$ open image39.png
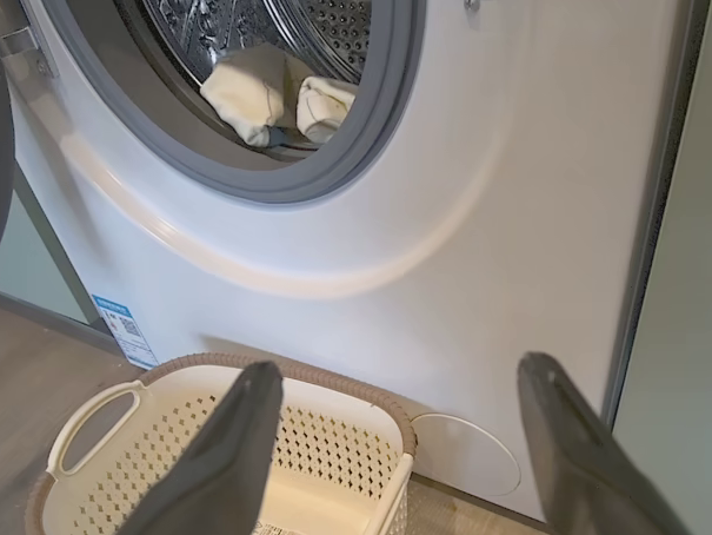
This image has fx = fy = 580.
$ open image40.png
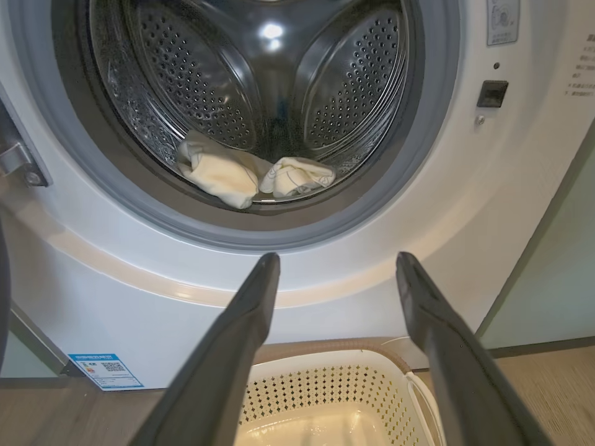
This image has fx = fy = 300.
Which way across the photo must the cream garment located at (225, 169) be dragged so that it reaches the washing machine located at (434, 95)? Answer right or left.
right

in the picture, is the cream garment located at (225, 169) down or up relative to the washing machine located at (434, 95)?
down

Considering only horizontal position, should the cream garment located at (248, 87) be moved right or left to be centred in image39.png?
right

